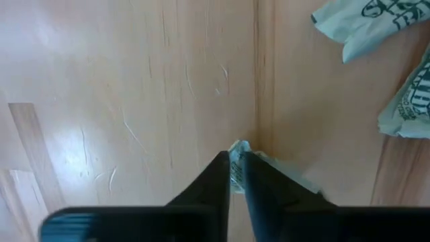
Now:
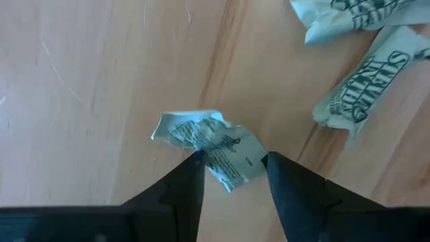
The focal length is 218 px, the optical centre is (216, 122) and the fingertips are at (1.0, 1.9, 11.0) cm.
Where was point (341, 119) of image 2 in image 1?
[419, 125]
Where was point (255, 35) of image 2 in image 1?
[290, 66]
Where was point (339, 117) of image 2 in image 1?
[415, 122]
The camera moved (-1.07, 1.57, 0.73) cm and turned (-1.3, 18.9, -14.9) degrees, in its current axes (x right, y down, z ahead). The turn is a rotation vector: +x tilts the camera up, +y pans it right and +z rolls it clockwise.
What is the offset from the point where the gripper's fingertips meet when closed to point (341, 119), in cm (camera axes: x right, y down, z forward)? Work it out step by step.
Same point in image 1: (419, 125)
Lens distortion: small
Corrected for the turn = (419, 125) rotated by (1.3, -18.9, 14.9) degrees = (309, 154)
Shift in y = 154 - 119 = 35 px
Pixels from centre = 154 - 122 = 32 px
Depth = (focal length * move down - pixels from centre * move ahead) / shift = (218 * 1.57 - 32 * 0.73) / 35 = (342.26 - 23.36) / 35 = 318.9 / 35 = 9.1 cm
Right of the camera = (x - centre x) * depth / focal length = (341 - 216) * 9.1 / 218 = 5.2 cm
Down from the camera = (y - centre y) * depth / focal length = (119 - 122) * 9.1 / 218 = -0.1 cm
Offset = (right, down, depth) - fingertips = (5.2, -0.1, 9.1) - (1.0, 1.9, 11.0) = (4.2, -2.0, -1.9) cm
Between the fingers? no
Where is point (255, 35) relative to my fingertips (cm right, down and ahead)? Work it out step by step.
Same point in image 1: (290, 66)
Lens distortion: small
Corrected for the turn = (290, 66) rotated by (1.3, -18.9, 14.9) degrees = (228, 75)
Shift in y = 75 - 35 = 40 px
Pixels from centre = 75 - 122 = -47 px
Depth = (focal length * move down - pixels from centre * move ahead) / shift = (218 * 1.57 - (-47) * 0.73) / 40 = (342.26 - (-34.31)) / 40 = 376.57 / 40 = 9.4 cm
Right of the camera = (x - centre x) * depth / focal length = (255 - 216) * 9.4 / 218 = 1.7 cm
Down from the camera = (y - centre y) * depth / focal length = (35 - 122) * 9.4 / 218 = -3.8 cm
Offset = (right, down, depth) - fingertips = (1.7, -3.8, 9.4) - (1.0, 1.9, 11.0) = (0.7, -5.7, -1.6) cm
Between the fingers? no
